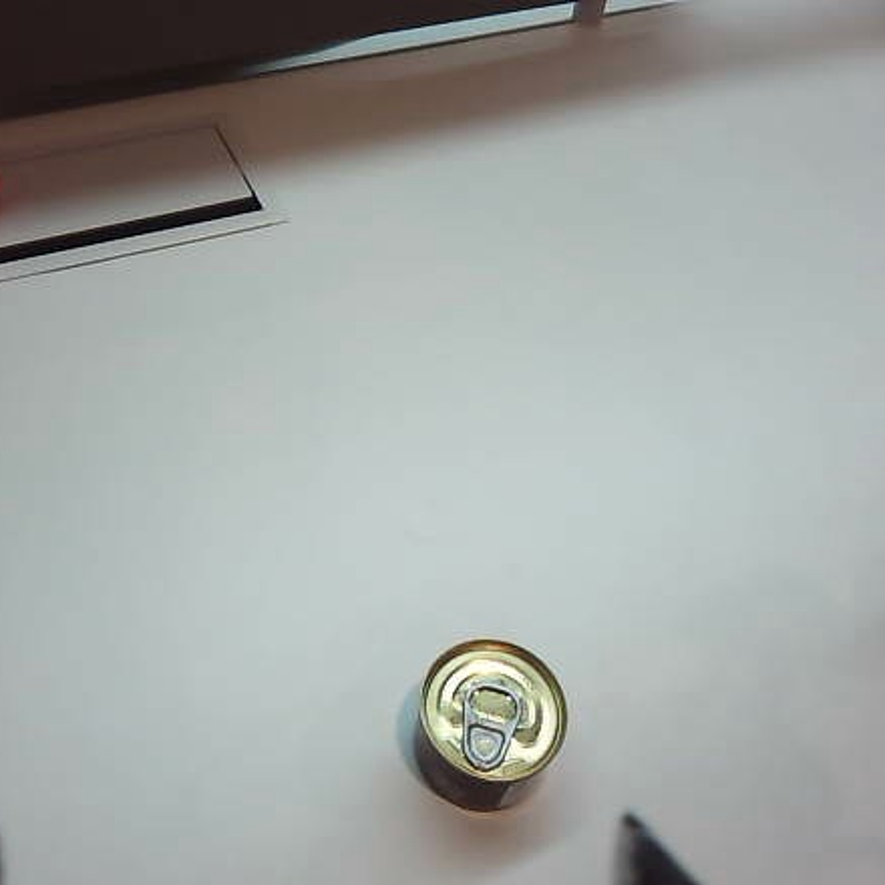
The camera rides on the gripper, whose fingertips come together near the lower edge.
Tell me the along-axis distance from the gripper's tips to the carried can at (489, 723).
Answer:
7.2 inches.
Estimate how far the carried can at (489, 723) sits to the left or right of the gripper tips.
Answer:
1.7 inches to the right.
